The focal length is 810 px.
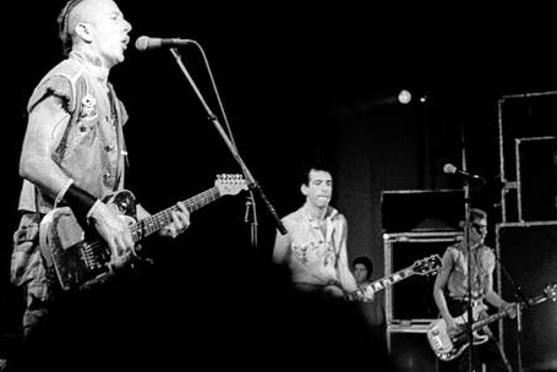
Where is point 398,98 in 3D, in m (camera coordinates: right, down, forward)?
(1.58, -1.16, 10.76)

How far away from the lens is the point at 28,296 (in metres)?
2.92

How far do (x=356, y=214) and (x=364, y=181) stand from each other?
0.46 metres

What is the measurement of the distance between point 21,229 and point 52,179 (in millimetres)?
240

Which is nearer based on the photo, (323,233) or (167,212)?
(167,212)

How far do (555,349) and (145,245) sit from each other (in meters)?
6.27

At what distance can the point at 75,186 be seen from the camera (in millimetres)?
2933

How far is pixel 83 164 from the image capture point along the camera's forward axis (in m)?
3.14

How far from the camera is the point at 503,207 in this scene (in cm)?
918

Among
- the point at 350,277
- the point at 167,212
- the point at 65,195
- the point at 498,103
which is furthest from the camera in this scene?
the point at 498,103

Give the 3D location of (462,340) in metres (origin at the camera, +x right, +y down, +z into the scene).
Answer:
(1.77, 1.49, 7.84)

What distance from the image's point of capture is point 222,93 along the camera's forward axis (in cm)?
771

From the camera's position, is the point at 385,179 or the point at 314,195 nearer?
the point at 314,195

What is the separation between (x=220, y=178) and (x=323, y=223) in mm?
1974

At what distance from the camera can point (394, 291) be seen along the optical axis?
8.60 meters

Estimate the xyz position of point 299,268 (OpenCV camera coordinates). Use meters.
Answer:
(0.02, 0.07, 0.70)

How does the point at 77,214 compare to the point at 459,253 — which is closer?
the point at 77,214

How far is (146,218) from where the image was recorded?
3285mm

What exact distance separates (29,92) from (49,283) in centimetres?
475

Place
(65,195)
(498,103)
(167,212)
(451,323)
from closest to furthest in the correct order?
(65,195)
(167,212)
(451,323)
(498,103)

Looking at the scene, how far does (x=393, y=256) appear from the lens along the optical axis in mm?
8497

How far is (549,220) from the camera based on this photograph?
889 cm

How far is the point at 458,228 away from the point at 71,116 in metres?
5.85
